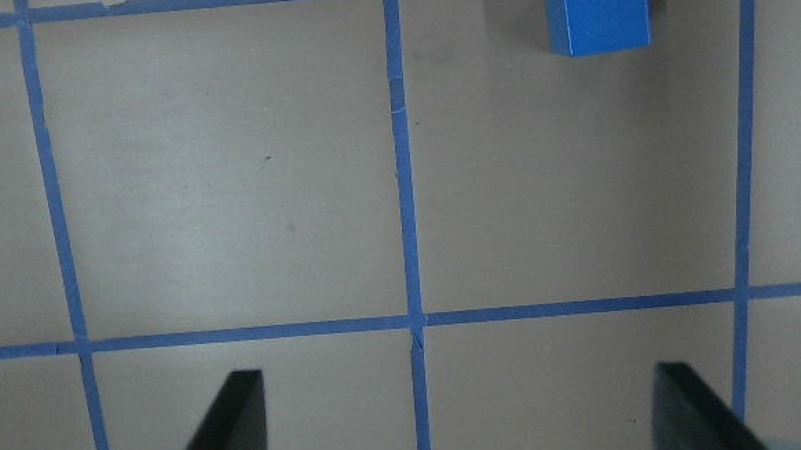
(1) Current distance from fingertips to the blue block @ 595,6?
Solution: The straight-line distance between the gripper tips and the blue block @ 595,6 is 28.0 cm.
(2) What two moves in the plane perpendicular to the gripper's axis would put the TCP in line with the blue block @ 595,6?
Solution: The alignment correction needed for the blue block @ 595,6 in the gripper's own frame is 9.9 cm to the right and 11.8 cm up.
